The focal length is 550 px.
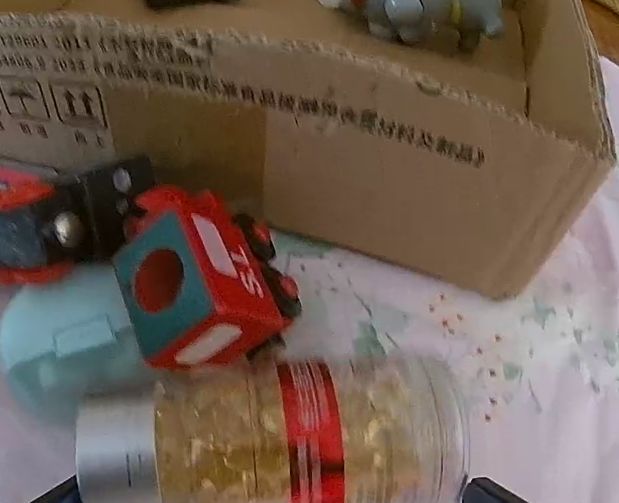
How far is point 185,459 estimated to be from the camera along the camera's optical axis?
0.336 ft

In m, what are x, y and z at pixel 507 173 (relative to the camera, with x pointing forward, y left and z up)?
(0.146, -0.055, 0.023)

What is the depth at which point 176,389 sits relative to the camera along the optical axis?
0.373 ft

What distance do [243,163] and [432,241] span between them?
0.065m

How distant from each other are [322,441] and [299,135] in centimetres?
8.8

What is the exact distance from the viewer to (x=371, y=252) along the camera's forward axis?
189 mm

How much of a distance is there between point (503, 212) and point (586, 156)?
3.3cm

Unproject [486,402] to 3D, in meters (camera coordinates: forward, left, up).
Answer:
(0.171, -0.059, -0.049)

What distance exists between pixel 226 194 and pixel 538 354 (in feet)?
0.407

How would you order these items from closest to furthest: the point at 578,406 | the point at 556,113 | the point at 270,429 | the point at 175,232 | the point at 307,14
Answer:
the point at 270,429 < the point at 175,232 < the point at 578,406 < the point at 556,113 < the point at 307,14

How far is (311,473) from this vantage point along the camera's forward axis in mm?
107

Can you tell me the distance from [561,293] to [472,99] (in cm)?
10.6

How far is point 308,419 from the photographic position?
0.111 metres

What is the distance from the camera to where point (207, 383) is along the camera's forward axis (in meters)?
0.119

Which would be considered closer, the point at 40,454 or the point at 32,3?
the point at 40,454

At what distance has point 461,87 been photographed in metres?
0.245

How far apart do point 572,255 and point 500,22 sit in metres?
0.117

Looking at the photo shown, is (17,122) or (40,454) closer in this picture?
(40,454)

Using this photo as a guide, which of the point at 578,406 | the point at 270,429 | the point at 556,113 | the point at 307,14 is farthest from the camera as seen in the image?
the point at 307,14

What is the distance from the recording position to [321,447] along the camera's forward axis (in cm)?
10.9

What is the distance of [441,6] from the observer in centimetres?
23.4

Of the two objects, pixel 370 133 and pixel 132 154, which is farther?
pixel 132 154

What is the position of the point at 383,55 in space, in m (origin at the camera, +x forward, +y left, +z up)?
(0.251, -0.036, 0.095)
